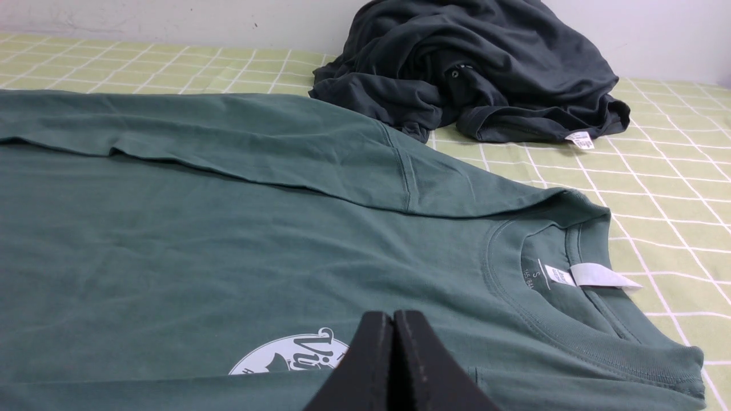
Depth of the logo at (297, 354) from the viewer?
Depth: 30.9 cm.
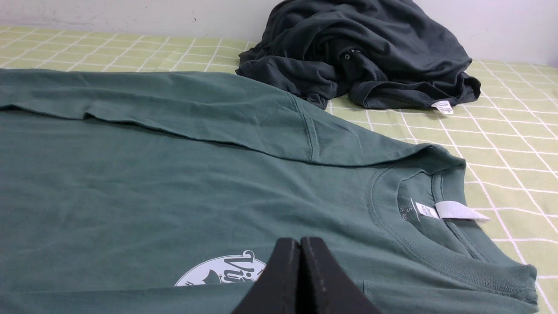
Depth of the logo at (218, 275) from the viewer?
Depth: 30.5 cm.
